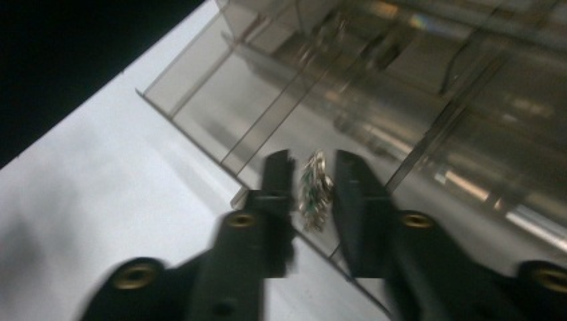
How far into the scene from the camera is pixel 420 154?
0.18 meters

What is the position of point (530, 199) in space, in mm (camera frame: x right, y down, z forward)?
(130, 21, 152)

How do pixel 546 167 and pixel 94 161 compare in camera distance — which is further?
pixel 94 161

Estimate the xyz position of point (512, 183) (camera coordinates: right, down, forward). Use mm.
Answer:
(126, 13, 157)

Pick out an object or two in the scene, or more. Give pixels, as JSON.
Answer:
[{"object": "jewelled brooch", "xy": [314, 186]}]

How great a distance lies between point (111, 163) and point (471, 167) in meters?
0.26

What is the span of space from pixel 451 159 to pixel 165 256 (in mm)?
189

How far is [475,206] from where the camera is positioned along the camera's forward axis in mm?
156

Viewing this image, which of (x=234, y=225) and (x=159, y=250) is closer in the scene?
(x=234, y=225)

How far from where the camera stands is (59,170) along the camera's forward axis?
0.26 metres

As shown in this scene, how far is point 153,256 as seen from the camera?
192 millimetres

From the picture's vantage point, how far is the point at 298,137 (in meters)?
0.20

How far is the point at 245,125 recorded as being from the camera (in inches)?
8.82

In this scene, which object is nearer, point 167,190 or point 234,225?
point 234,225

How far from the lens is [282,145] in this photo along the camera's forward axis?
0.21 m

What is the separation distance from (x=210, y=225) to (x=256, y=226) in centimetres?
13.1

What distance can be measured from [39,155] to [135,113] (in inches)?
4.09

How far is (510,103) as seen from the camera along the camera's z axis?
0.18 metres
